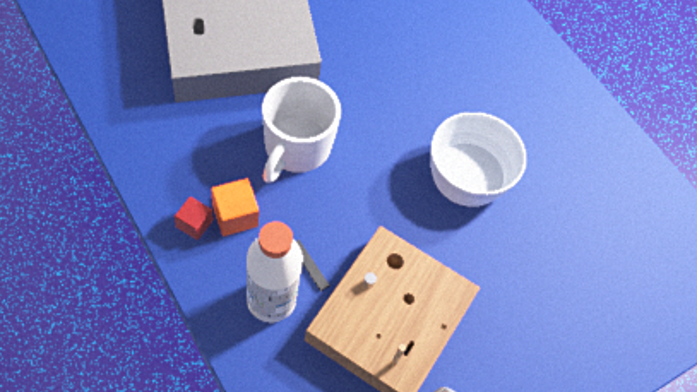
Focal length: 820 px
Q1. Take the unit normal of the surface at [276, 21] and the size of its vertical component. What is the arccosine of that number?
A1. 0°

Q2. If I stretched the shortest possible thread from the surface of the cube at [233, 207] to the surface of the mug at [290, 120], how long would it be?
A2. 1.7 centimetres

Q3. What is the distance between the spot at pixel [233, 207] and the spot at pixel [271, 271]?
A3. 13.7 centimetres

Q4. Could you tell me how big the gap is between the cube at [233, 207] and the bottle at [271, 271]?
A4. 5.7 centimetres

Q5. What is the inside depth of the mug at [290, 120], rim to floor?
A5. 6.8 centimetres

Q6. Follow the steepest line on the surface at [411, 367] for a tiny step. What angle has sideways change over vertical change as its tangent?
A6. 90°

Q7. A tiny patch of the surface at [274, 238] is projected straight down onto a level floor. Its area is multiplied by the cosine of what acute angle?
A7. 0°

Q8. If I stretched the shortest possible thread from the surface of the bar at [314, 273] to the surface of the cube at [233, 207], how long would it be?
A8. 4.1 centimetres

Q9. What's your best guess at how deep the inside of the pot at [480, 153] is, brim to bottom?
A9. 4.8 centimetres

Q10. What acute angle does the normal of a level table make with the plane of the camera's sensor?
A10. 62°

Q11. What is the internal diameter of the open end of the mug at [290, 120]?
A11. 7.5 centimetres

